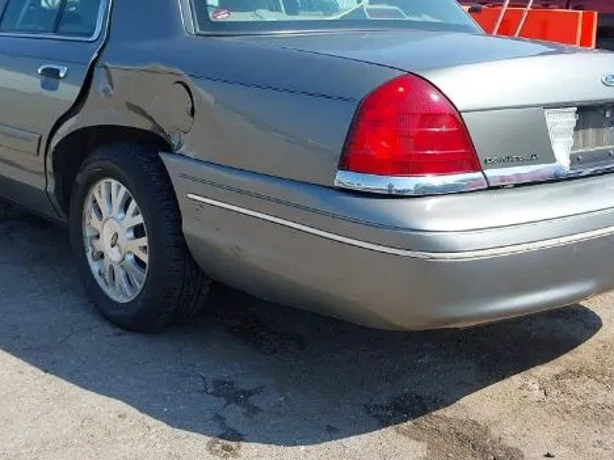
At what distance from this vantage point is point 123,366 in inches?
129

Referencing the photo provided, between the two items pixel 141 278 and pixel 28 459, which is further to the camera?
pixel 141 278

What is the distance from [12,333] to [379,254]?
5.48ft

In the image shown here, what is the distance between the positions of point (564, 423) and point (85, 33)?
2315mm

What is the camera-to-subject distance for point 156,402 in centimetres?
304

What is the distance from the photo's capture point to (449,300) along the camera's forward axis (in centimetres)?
265

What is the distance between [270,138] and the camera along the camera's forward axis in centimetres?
281

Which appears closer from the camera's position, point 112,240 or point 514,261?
point 514,261

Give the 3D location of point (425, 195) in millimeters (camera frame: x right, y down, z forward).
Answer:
(341, -100, 2639)

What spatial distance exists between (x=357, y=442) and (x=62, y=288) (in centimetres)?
172

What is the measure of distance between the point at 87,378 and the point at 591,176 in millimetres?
1846

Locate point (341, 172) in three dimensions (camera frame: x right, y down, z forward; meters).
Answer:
(0.10, -0.17, 2.66)

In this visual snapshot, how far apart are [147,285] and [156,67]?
805 millimetres

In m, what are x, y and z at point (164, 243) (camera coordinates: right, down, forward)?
(-0.51, 0.05, 3.23)

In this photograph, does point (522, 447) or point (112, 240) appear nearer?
point (522, 447)

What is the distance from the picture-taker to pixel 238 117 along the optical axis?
291cm

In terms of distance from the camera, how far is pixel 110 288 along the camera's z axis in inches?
143

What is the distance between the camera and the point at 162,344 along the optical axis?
348 cm

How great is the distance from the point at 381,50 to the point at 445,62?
0.81ft

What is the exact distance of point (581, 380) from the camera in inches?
133

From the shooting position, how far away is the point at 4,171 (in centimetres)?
408
